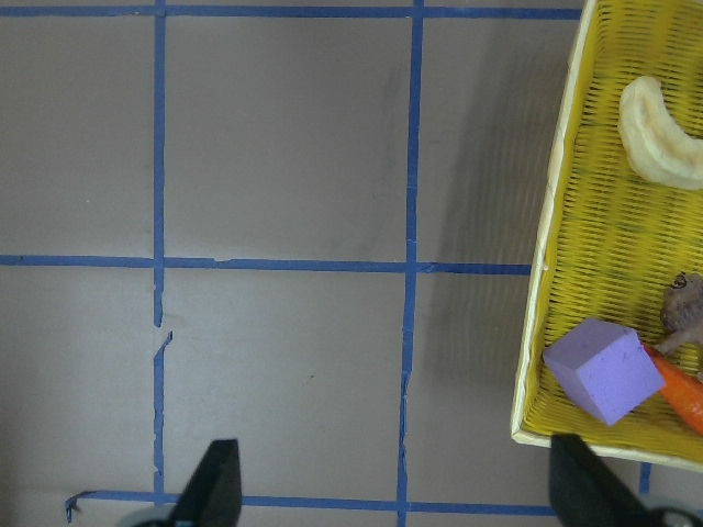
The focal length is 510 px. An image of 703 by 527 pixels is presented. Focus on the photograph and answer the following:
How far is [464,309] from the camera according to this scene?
486 mm

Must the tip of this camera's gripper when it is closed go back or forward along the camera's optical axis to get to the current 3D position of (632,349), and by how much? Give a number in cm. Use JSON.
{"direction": "forward", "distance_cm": 25.3}

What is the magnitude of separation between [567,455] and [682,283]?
39.5 cm

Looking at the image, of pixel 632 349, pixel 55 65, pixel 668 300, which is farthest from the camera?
pixel 55 65

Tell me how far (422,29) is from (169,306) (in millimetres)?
353

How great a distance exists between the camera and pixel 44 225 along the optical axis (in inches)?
19.40

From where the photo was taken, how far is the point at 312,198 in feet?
1.580

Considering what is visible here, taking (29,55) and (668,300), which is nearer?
(668,300)

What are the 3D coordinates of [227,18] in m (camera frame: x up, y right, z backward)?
(0.229, -0.116, -0.471)

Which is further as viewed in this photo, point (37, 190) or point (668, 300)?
point (37, 190)

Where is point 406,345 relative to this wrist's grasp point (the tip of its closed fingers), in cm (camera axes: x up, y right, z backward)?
(-1.9, 4.0, -32.9)

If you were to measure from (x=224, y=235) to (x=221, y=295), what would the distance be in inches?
2.30

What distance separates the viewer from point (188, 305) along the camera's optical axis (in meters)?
0.494

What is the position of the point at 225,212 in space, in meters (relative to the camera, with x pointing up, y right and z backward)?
(0.050, -0.121, -0.486)

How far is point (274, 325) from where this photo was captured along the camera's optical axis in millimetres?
492

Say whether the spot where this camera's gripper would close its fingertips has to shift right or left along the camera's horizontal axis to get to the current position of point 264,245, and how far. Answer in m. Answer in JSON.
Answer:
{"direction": "left", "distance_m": 0.097}

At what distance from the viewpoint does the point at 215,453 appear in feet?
0.443

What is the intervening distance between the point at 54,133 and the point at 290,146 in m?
0.227

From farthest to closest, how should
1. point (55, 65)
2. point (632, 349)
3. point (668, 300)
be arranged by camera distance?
1. point (55, 65)
2. point (668, 300)
3. point (632, 349)

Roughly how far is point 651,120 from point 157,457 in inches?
21.66

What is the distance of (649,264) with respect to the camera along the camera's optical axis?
0.472 meters

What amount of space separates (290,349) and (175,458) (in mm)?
161

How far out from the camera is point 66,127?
48.4 cm

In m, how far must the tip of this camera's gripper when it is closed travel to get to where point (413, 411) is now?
0.347

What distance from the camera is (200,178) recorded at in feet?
1.587

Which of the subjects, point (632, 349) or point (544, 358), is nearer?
point (632, 349)

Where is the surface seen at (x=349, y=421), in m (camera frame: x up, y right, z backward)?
(-0.152, -0.003, -0.497)
